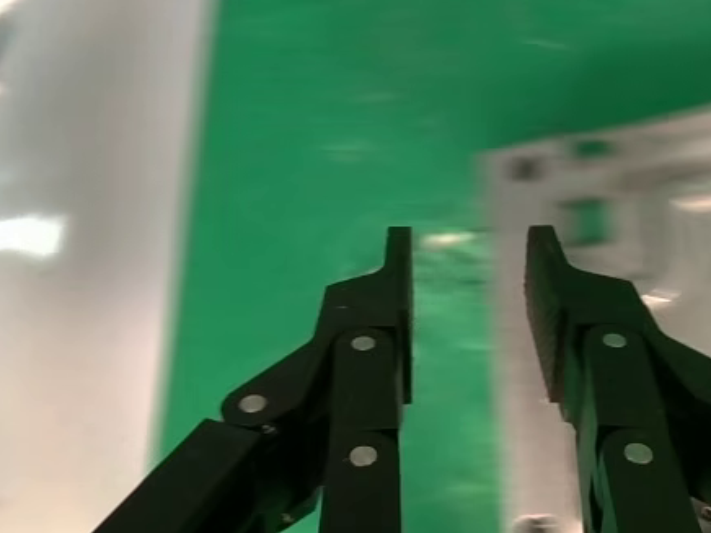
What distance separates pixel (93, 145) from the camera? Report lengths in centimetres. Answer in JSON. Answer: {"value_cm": 46.3}
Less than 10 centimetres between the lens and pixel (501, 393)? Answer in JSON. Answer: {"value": false}
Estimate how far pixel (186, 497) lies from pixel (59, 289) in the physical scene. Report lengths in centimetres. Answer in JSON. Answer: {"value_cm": 37.7}
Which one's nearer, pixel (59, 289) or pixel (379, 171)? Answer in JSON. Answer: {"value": "pixel (379, 171)"}
